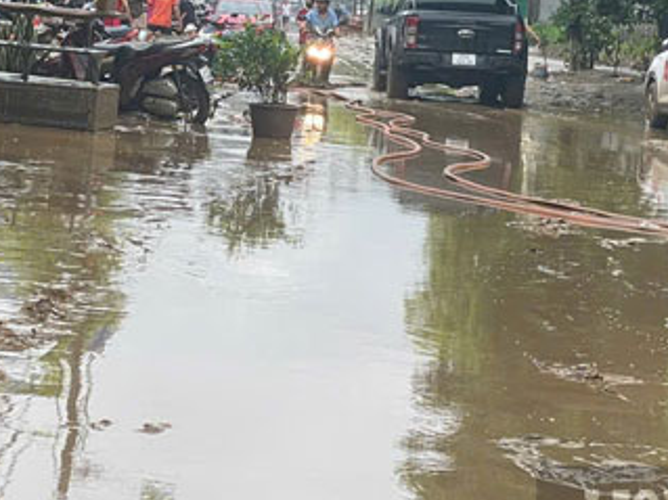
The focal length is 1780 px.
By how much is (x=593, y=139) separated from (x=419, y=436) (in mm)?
16948

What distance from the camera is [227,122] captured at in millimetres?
21755

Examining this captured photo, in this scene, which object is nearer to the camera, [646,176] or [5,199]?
[5,199]

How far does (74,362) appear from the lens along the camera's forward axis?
7526 mm

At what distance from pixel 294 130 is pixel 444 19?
7988mm

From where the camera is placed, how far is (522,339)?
8.84m

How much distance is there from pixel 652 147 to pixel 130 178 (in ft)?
31.9

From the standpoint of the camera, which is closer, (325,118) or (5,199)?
(5,199)

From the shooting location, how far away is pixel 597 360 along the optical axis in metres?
8.46

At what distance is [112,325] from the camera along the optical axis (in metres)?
8.38

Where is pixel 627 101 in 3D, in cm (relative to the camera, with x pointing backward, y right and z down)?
(-3408, 557, -284)

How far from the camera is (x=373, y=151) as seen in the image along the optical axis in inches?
748

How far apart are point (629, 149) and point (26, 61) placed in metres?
7.58

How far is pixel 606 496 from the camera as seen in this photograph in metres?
6.08

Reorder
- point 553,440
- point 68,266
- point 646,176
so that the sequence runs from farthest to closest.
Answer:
point 646,176 → point 68,266 → point 553,440

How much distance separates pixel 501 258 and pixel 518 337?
9.03 feet

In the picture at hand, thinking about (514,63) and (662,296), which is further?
(514,63)

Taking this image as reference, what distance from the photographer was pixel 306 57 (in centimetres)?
3181

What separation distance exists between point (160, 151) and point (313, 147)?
7.74 feet

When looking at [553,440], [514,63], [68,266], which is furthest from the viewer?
[514,63]

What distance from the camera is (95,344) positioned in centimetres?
794

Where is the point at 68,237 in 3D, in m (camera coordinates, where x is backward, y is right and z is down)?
(-10.97, -1.64, -0.08)

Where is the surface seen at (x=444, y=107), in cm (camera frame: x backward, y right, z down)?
(-2812, 175, -225)
